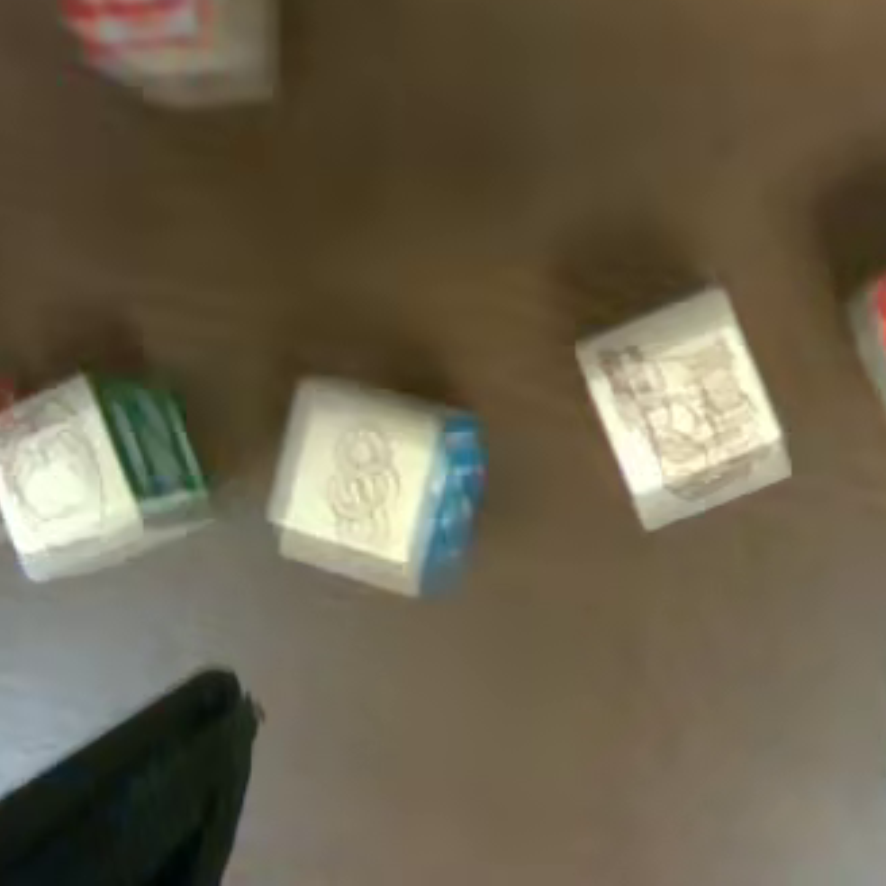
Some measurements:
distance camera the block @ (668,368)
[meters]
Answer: Its depth is about 0.163 m.
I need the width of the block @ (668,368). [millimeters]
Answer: 30 mm wide.
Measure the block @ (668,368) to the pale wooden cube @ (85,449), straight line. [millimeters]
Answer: Around 122 mm.
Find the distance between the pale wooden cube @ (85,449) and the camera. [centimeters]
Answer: Its depth is about 18.2 cm.
